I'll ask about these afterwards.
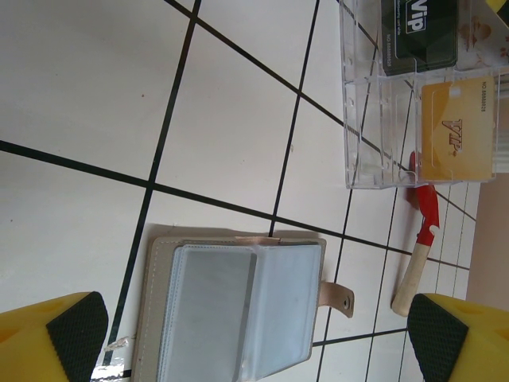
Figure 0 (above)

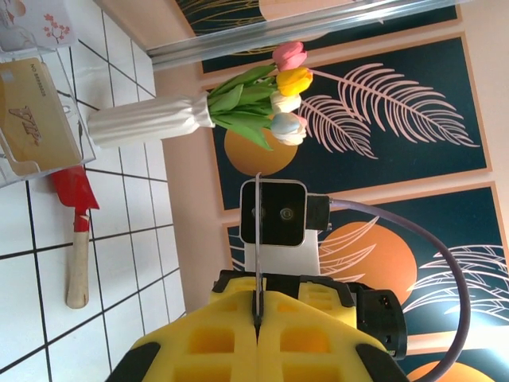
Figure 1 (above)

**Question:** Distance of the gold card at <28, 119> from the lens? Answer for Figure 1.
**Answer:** Approximately 25.9 cm.

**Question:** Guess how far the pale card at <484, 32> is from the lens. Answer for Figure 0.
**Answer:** The camera is 26.6 cm from the pale card at <484, 32>.

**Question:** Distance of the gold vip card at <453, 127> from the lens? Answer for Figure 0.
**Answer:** About 27.7 cm.

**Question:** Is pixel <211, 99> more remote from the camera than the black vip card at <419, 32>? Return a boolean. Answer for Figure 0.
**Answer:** false

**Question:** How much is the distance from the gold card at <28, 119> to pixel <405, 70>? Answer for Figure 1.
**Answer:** Estimated: 75.7 cm.

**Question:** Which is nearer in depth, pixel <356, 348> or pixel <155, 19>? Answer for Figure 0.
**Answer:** Pixel <155, 19>, it seems.

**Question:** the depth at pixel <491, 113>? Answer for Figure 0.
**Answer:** Around 26.4 cm.

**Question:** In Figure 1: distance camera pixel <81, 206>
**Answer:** Approximately 37.7 cm.

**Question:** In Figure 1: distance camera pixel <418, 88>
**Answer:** That's 72.8 cm.

